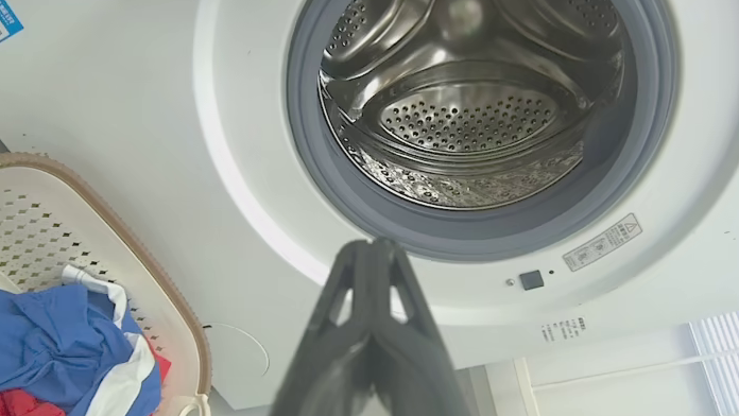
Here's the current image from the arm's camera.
The surface at [15, 158] lies at roughly 42.1 cm from the camera.
Of the surface at [175, 371] and the surface at [705, 344], the one with the larger depth is the surface at [705, 344].
Between the surface at [688, 107] and the surface at [559, 247], the object deeper in the scene is the surface at [559, 247].
